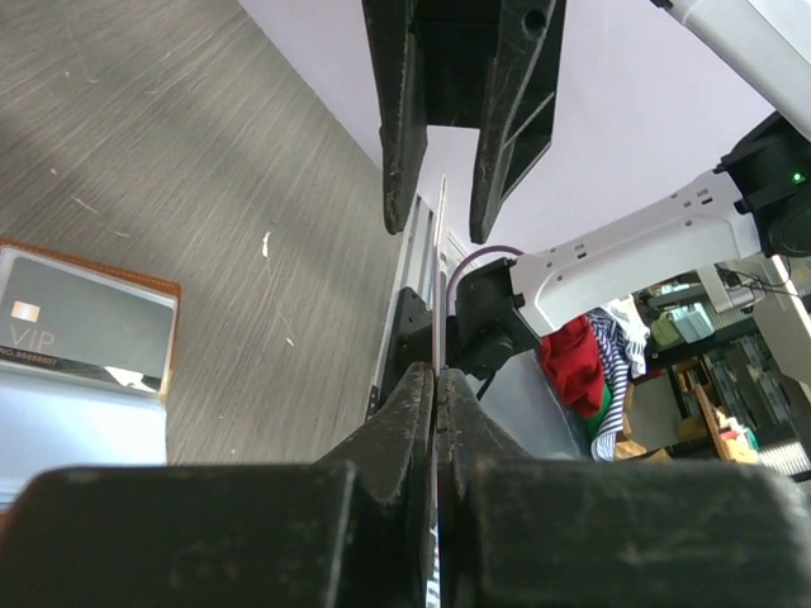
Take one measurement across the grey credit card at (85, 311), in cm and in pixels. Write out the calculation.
Actual size ≈ 5.4 cm
Opposite edges: (72, 374), (93, 278)
Apparent size = √((93 − 72)² + (374 − 278)²) = 98 px
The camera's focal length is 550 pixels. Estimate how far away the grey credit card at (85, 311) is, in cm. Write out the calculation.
Distance from the camera = focal length × actual size / apparent size = 550 × 5.4 / 98 = 30.3 cm
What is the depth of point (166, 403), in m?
0.328
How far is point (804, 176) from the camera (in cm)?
38.4
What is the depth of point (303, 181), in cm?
56.4
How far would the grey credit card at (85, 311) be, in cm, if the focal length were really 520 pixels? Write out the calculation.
Distance from the camera = focal length × actual size / apparent size = 520 × 5.4 / 98 = 28.7 cm
